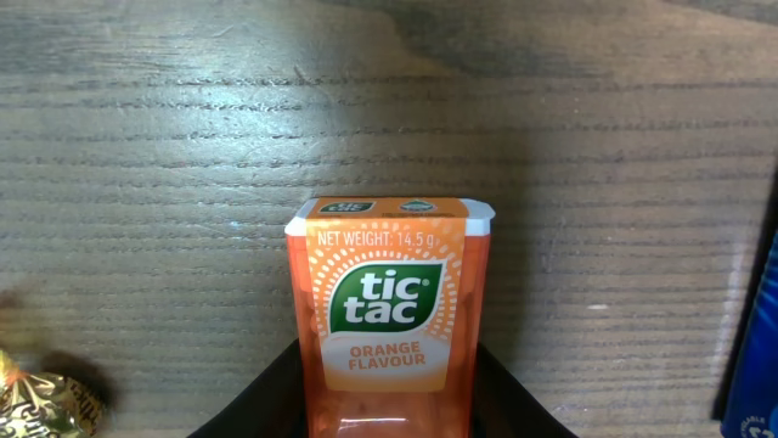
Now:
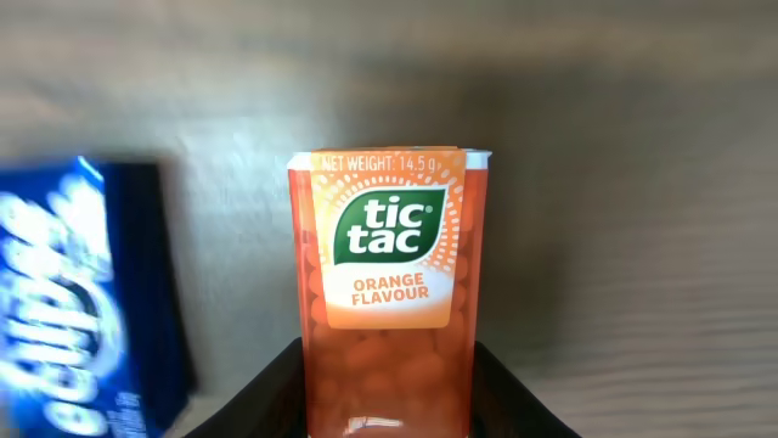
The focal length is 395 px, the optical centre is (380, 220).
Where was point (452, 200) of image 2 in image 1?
moved
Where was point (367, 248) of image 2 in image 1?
moved
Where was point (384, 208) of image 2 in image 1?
moved
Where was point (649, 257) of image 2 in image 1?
out of view
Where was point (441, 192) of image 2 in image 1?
moved
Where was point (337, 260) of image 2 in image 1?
moved
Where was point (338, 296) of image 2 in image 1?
moved
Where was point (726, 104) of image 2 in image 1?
out of view
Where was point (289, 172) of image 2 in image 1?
moved
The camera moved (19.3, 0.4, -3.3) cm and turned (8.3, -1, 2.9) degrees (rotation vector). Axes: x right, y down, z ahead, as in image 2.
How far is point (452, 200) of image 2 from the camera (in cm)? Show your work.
Same point in image 1: it moved, so can't triangulate
Depth by eye ≈ 7.2 cm
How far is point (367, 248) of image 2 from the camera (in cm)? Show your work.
Same point in image 1: it moved, so can't triangulate
Depth by eye ≈ 7.4 cm
